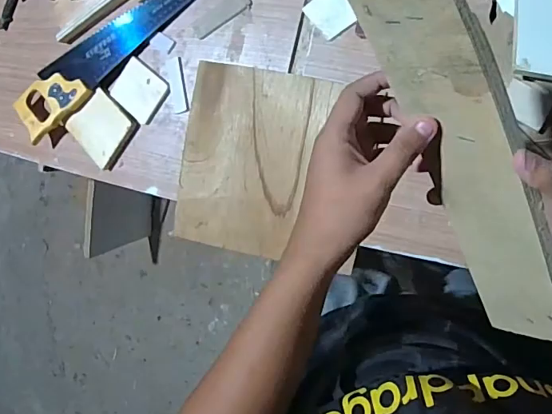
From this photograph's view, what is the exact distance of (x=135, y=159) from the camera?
29.76 inches

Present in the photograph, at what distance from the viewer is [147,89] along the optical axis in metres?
0.735

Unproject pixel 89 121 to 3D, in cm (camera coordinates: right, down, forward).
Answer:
(-30.7, -13.3, 75.3)

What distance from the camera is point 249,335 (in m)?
0.364

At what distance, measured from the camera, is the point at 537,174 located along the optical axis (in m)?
0.286

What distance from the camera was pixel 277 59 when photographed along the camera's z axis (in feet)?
2.241

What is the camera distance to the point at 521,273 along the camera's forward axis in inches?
13.97

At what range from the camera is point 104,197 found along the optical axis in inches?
51.09

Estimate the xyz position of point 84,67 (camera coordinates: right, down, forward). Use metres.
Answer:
(-0.321, -0.219, 0.739)

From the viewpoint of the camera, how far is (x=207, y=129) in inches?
28.11

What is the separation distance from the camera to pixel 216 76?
702mm

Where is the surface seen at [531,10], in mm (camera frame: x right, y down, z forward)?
(321, -256, 536)
